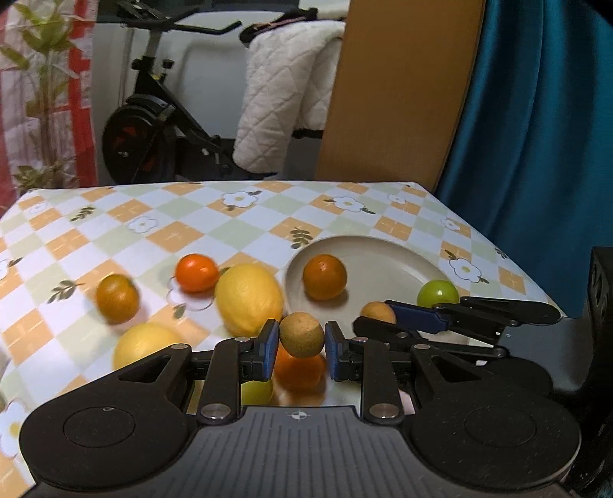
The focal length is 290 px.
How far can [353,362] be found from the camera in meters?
0.102

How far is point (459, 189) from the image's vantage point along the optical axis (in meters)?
0.631

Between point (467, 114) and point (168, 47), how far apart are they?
1373 mm

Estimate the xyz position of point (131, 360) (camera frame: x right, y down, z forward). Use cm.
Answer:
(-10.6, 6.3, 15.0)

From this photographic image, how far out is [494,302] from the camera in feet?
0.612

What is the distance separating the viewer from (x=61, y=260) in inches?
10.30

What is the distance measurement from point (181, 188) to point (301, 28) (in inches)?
24.86

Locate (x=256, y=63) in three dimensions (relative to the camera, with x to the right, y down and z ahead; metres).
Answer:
(-0.139, -0.607, 0.729)

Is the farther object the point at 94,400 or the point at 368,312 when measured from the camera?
the point at 368,312

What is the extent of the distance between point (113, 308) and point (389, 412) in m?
0.229

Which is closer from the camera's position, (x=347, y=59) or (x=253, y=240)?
(x=253, y=240)

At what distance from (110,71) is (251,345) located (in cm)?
166.5

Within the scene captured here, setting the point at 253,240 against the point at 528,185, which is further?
the point at 528,185

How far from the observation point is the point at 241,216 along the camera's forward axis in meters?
0.400

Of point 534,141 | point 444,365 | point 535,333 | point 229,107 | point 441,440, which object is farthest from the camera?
point 229,107

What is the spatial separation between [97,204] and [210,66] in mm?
1112

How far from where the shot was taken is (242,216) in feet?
1.306

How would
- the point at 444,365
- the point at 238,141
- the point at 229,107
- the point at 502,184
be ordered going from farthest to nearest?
the point at 229,107, the point at 238,141, the point at 502,184, the point at 444,365

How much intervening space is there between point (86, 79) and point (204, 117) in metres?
0.666

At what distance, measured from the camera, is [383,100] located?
577 mm

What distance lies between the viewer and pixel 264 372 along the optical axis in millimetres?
101

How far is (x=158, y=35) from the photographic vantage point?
0.792 meters

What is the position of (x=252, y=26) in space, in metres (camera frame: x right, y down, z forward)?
(-0.177, -0.852, 0.783)
